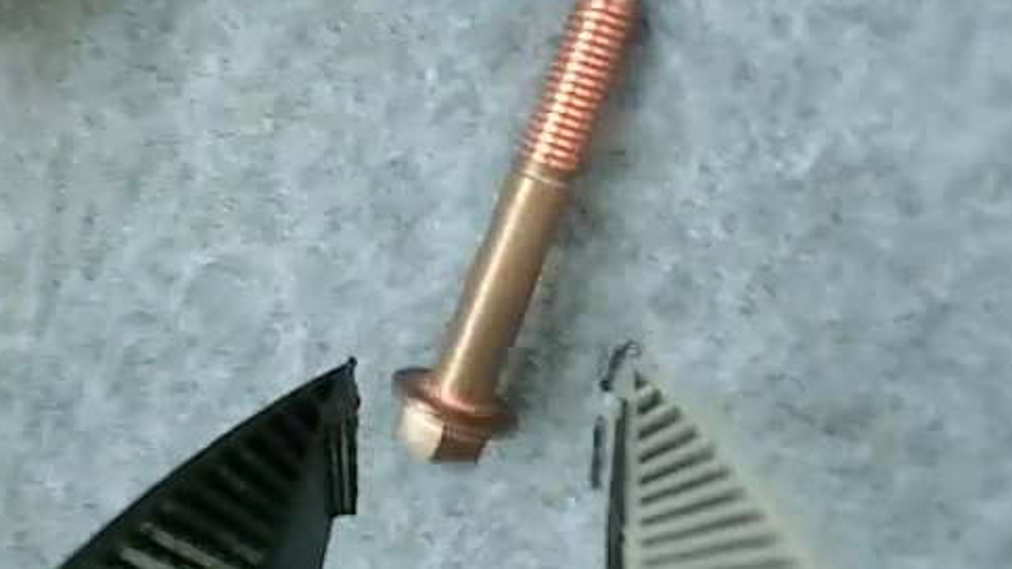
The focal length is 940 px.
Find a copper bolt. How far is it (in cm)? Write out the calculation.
Location: (517, 224)
Edge pixels: (435, 460), (573, 10)
Size in the image = sqrt((573 - 435)^2 + (460 - 10)^2) = 471 px
Real size ≈ 7.3 cm
Depth = focal length * real size / size in the image = 940 * 7.3 / 471 = 14.6 cm
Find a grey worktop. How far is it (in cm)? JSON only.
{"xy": [910, 57], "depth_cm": 12.9}
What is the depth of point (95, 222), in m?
0.169
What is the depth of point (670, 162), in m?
0.141
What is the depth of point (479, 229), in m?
0.151
